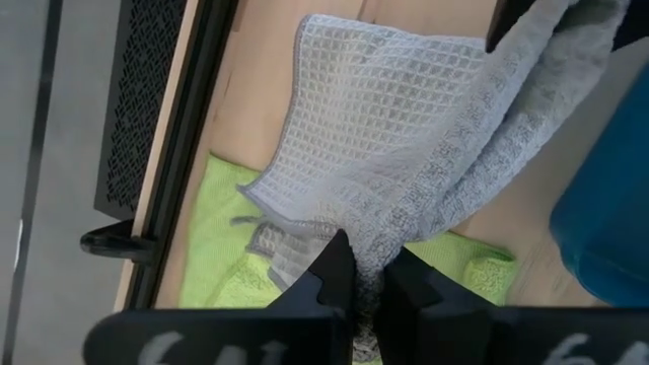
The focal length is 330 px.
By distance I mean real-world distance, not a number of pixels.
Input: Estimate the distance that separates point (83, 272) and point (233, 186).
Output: ~1.734 m.
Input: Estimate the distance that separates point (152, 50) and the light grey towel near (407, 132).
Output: ~0.567 m.
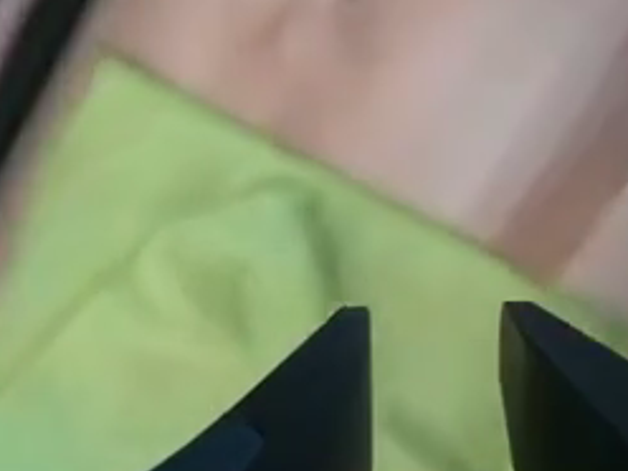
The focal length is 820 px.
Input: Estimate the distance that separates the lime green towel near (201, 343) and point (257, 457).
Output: ~0.293 m.
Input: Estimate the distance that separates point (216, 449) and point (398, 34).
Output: ~0.266 m.
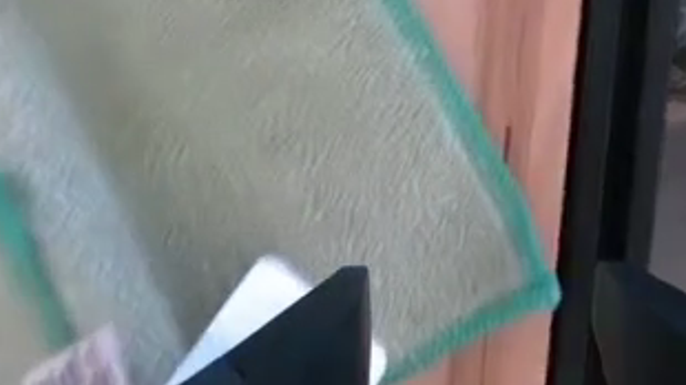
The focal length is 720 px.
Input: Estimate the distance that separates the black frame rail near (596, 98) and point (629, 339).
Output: ~0.083 m.
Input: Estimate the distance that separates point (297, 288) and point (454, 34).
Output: ~0.066 m.
